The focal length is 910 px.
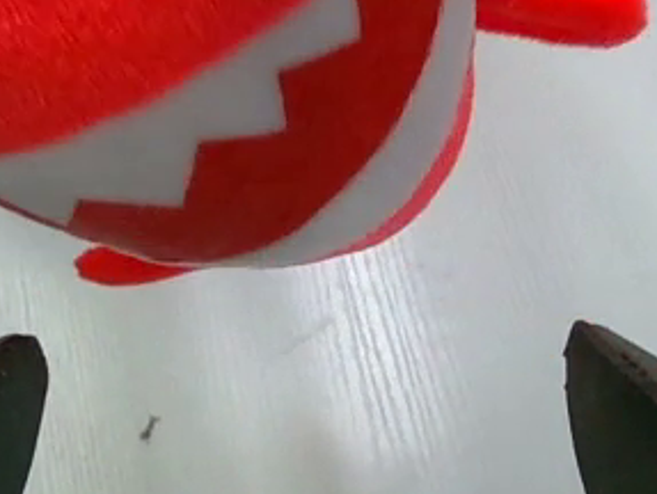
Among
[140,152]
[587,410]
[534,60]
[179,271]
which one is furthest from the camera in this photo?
[534,60]

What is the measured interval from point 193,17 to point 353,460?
0.332 metres

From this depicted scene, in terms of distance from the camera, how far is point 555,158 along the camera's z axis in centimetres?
45.8

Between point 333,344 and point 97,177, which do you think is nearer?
point 97,177

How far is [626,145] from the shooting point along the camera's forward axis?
46.0cm

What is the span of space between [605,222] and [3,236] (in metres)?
0.297

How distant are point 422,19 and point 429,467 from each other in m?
0.321

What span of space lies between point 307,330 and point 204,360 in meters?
0.050

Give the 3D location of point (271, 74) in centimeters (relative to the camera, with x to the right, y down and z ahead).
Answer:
(-0.7, -2.0, 10.5)

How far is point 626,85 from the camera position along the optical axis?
1.550 feet

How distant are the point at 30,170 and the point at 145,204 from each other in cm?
1.6

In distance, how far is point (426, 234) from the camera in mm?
444

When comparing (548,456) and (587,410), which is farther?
(548,456)

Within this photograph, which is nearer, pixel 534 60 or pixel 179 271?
pixel 179 271

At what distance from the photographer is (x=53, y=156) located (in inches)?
4.29

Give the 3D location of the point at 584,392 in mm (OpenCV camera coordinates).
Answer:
(39, 22, 137)

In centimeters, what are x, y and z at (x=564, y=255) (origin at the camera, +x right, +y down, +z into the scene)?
(11.4, 0.4, 43.9)

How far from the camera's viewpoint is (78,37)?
97mm

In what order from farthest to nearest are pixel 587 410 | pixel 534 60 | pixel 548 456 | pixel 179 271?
pixel 534 60 > pixel 179 271 > pixel 548 456 > pixel 587 410

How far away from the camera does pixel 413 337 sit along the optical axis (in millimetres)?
425

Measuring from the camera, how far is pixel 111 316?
0.431m

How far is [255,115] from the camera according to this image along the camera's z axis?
109 millimetres
